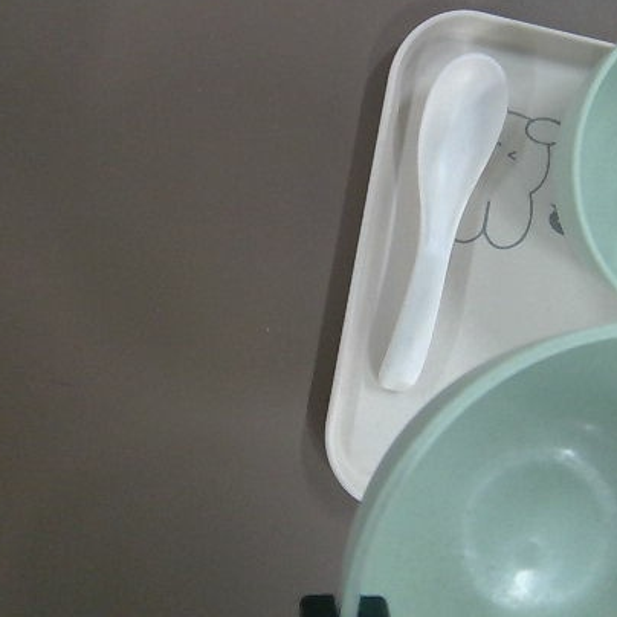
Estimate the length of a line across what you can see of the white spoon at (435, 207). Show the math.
Physical size ≈ 14.8 cm
Edges: (382, 385), (482, 53)
Apparent size = √((482 - 382)² + (385 - 53)²) = 347 px
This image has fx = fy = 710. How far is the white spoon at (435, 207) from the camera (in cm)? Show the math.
Distance from the camera = focal length × physical size / apparent size = 710 × 14.8 / 347 = 30.3 cm
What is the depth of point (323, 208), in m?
0.315
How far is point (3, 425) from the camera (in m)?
0.298
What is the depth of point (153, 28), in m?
0.302
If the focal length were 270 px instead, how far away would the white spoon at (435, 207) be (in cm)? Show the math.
Distance from the camera = focal length × physical size / apparent size = 270 × 14.8 / 347 = 11.5 cm
